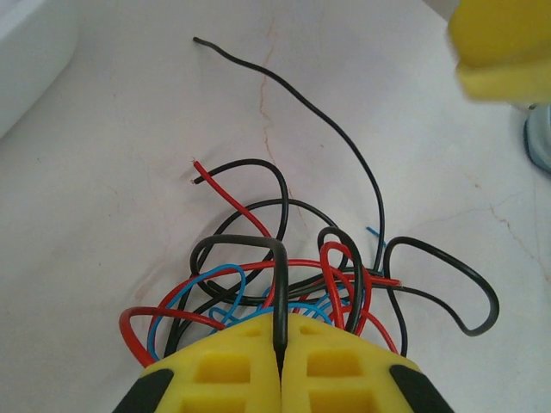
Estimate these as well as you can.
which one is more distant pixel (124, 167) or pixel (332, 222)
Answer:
Pixel (332, 222).
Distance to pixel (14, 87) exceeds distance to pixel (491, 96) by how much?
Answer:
0.030 meters.
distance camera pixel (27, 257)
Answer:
0.152 meters.
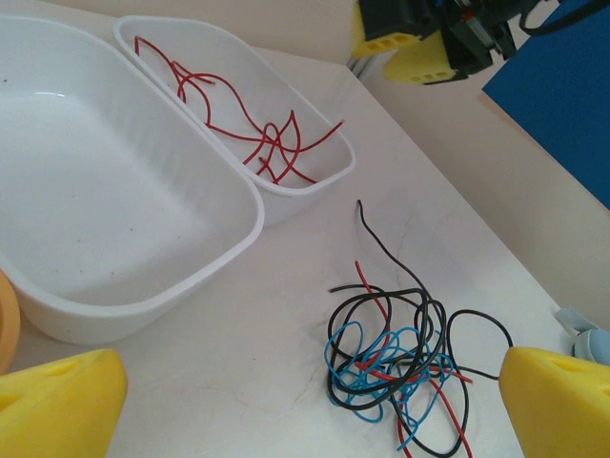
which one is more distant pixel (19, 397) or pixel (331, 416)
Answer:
Pixel (331, 416).
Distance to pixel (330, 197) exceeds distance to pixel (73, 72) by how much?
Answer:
0.125 meters.
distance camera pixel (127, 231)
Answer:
0.278 meters.
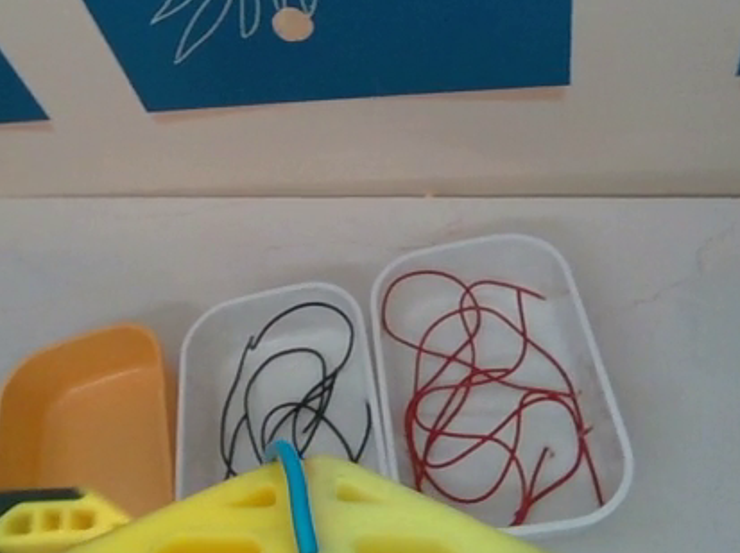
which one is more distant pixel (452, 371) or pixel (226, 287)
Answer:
Pixel (226, 287).
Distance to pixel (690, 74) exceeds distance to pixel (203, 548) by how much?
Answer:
0.513 meters.
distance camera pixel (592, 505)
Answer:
0.537 meters.
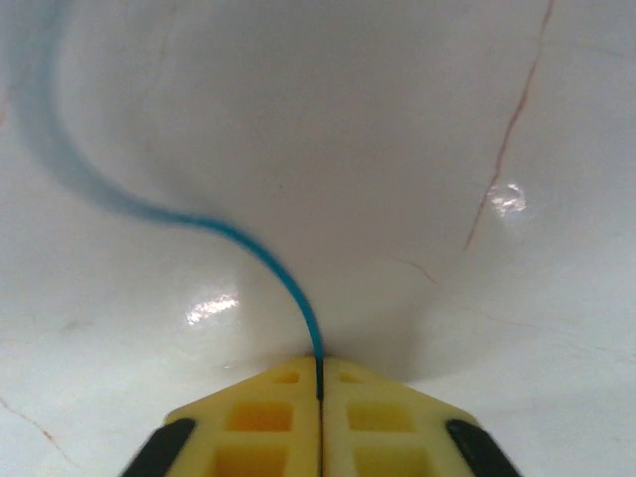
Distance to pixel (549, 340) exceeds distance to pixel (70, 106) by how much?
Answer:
0.020 meters.
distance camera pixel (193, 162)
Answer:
0.068 meters.
